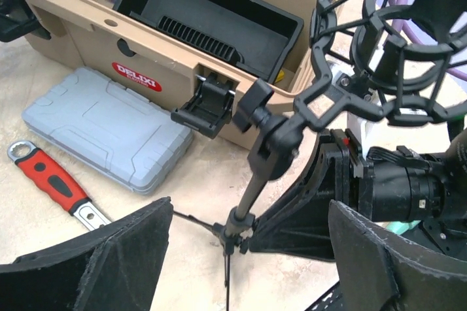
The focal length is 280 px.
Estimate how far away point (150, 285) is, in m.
0.118
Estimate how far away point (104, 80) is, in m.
0.410
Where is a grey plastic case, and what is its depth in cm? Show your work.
Pixel: (91, 117)
Edges: (49, 91), (174, 165)
Size in pixels = √((174 − 49)² + (165 − 91)²) = 145 px
Actual size ≈ 19.7 cm
Depth = focal length × actual size ÷ size in pixels = 280 × 19.7 ÷ 145 = 38.0 cm
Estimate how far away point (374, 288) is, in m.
0.087
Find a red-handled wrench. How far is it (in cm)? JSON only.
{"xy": [40, 168], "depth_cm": 36.9}
